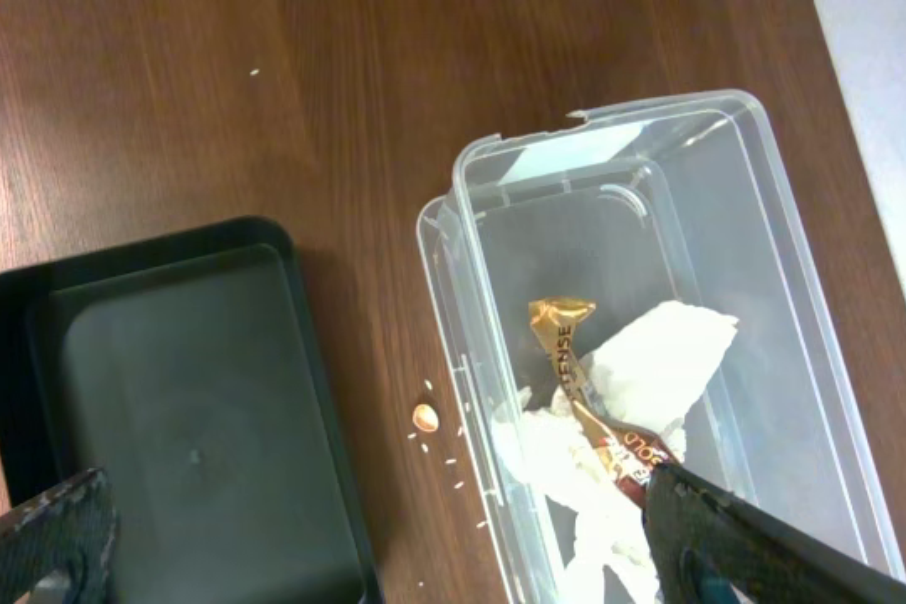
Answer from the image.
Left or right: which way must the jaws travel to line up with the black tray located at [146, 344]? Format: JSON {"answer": "left"}
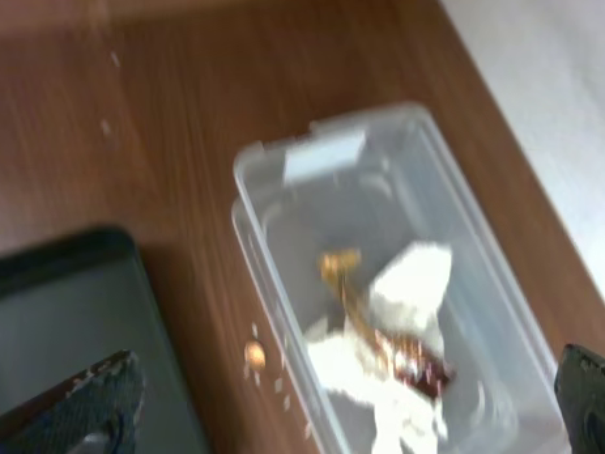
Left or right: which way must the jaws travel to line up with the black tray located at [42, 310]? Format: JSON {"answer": "left"}
